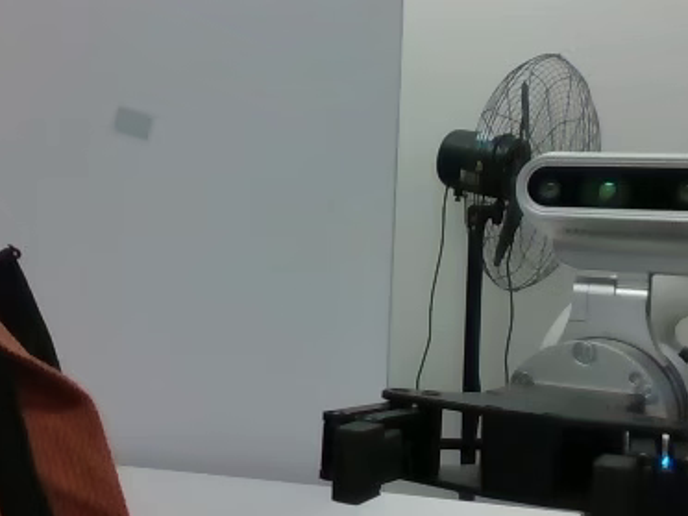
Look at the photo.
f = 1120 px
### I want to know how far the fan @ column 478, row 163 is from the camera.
I'd estimate 3.32 meters.

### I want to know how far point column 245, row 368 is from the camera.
I'd estimate 0.87 meters.

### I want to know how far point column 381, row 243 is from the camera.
I'd estimate 0.85 meters.

